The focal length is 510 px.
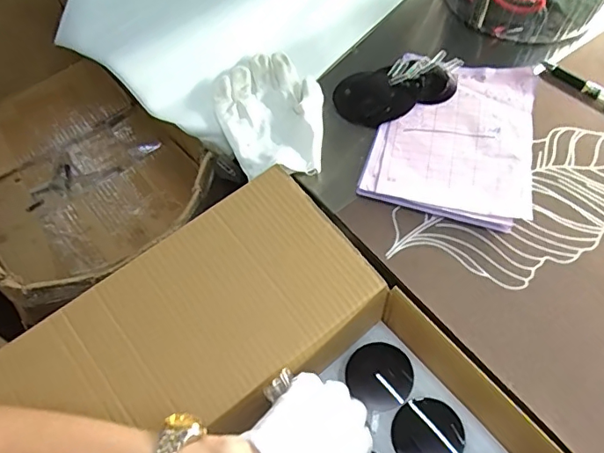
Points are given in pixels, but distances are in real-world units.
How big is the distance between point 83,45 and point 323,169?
11.94 inches

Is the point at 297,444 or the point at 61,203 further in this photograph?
the point at 61,203

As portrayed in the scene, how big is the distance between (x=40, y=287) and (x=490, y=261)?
0.418 m

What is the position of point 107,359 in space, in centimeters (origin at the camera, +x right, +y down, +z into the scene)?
(-16.1, 11.0, 41.8)

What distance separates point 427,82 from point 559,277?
0.257 metres

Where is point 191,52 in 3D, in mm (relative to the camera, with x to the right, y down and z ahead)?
(-123, -193, 571)

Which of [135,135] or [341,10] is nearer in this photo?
[341,10]

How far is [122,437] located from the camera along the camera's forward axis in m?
0.327

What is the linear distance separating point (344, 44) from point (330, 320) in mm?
368

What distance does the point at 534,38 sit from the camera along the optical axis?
630 millimetres

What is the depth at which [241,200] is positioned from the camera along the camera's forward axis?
471 mm

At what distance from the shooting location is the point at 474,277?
46.0cm

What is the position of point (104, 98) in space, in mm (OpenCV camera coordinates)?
(-300, -193, 777)

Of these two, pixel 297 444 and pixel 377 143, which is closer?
pixel 297 444

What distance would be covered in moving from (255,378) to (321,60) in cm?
38.1

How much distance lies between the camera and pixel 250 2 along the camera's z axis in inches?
24.02

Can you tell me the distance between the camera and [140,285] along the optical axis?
44.0 cm

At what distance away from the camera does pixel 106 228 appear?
25.39 inches

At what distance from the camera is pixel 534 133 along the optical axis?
54.1cm

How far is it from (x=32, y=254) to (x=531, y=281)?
0.564 m

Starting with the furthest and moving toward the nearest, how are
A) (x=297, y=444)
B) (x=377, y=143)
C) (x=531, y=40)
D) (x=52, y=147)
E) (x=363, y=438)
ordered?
(x=52, y=147) → (x=531, y=40) → (x=377, y=143) → (x=363, y=438) → (x=297, y=444)

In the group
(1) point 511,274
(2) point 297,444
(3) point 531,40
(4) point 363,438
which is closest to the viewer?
(2) point 297,444

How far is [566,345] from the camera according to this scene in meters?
0.424
